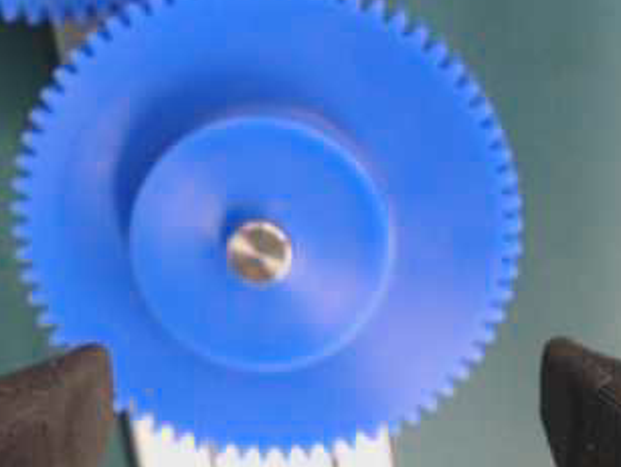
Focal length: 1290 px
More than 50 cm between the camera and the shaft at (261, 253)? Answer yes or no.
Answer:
no
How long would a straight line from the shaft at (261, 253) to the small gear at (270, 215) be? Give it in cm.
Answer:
0.6 cm
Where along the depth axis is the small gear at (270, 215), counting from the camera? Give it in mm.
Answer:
201 mm
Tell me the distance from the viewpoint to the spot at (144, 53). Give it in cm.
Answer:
21.0 cm
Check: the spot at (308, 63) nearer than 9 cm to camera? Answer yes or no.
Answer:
no
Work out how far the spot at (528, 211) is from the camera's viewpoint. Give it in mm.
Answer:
333 mm
